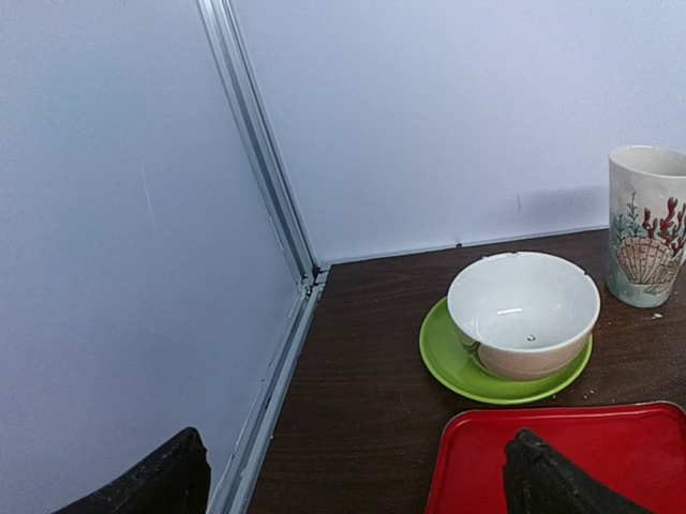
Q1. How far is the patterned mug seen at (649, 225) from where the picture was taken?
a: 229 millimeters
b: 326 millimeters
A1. a

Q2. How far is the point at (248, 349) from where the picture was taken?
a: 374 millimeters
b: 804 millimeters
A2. a

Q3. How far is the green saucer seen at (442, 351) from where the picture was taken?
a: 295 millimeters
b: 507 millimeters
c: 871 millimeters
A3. a

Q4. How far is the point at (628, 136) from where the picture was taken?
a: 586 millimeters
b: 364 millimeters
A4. b

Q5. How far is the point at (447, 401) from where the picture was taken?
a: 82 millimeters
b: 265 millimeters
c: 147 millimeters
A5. b

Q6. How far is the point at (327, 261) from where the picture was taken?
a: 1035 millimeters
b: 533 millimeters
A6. b

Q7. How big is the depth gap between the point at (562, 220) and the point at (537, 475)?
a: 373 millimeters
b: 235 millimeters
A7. a

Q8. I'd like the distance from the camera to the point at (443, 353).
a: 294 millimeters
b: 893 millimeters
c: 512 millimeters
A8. a

